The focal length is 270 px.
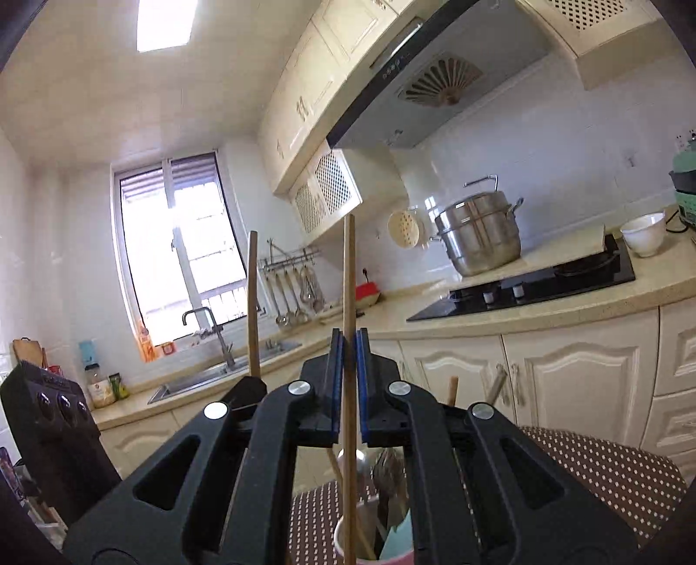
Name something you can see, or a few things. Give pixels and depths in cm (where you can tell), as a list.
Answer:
- sink [218, 374]
- pink-rimmed cup [374, 552]
- brown polka-dot cloth [609, 470]
- steel steamer pot [479, 235]: 78.1 cm
- white bowl [644, 233]
- black hob [544, 283]: 62.9 cm

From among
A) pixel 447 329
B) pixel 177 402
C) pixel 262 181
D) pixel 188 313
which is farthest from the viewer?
pixel 262 181

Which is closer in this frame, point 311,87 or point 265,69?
point 311,87

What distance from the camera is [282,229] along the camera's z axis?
184.7cm

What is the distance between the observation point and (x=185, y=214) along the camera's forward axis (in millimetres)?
1632

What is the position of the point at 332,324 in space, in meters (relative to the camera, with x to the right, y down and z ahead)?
(-0.102, 0.335, 1.589)

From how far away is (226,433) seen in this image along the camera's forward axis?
0.057 meters

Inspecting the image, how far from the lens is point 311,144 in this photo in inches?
54.05

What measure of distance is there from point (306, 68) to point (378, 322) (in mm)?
1321

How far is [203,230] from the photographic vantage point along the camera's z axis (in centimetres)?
168.3

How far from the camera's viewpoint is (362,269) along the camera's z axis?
198.4 cm

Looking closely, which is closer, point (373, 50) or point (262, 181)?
point (373, 50)

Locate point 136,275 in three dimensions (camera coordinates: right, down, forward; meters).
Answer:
(-1.427, 0.046, 1.382)

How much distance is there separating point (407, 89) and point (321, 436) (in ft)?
3.375

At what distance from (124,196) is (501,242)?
2.286m

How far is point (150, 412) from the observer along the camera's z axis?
0.745m

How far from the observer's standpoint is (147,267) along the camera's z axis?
4.706 ft

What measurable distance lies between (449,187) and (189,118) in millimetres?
1678
